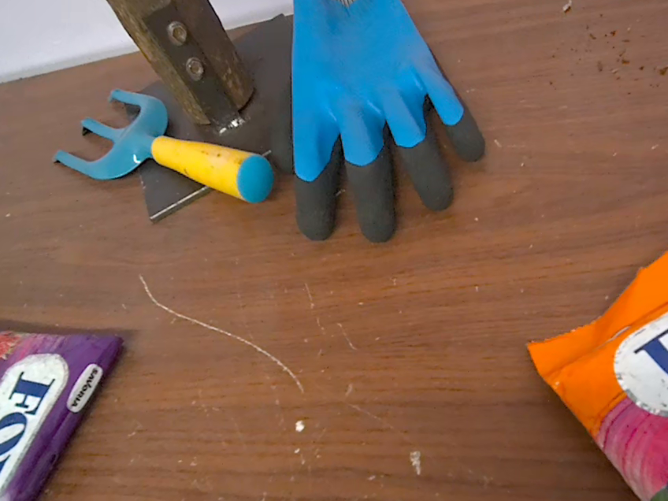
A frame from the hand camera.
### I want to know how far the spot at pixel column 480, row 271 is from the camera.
26.1 centimetres

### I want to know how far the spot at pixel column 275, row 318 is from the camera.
28.6 centimetres

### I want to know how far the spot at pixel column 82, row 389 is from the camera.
28.5 centimetres

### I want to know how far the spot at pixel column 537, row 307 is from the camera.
23.8 centimetres

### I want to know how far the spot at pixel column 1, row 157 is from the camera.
48.7 centimetres

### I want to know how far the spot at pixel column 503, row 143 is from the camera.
30.6 centimetres

